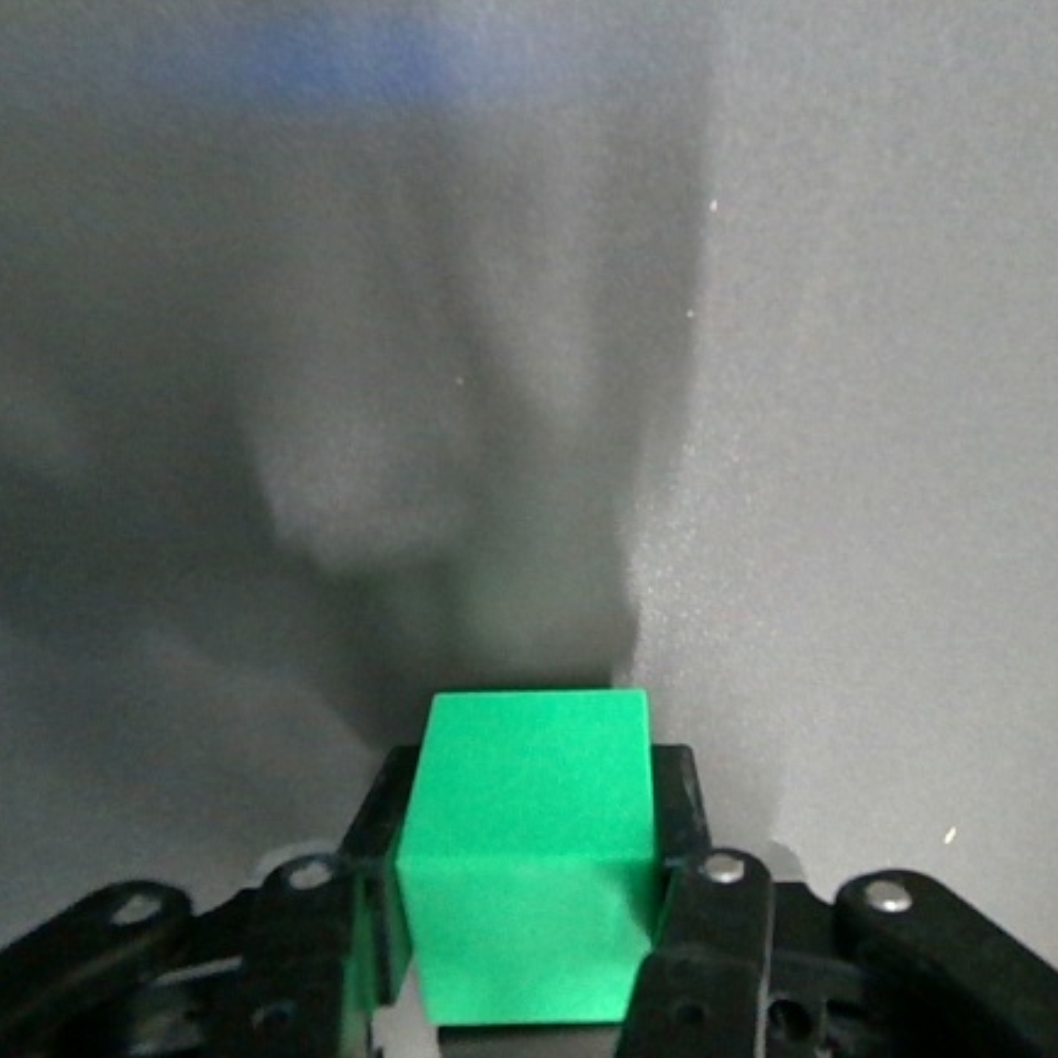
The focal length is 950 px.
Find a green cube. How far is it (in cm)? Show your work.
Pixel: (527, 849)
Endpoints: (398, 860), (656, 856)
Size in pixels = √((656 − 398)² + (860 − 856)²) = 258 px
Physical size ≈ 3.4 cm
Distance from the camera = focal length × physical size / size in pixels = 950 × 3.4 / 258 = 12.5 cm
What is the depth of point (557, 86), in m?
0.124
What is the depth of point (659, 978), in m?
0.090
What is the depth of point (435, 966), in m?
0.133
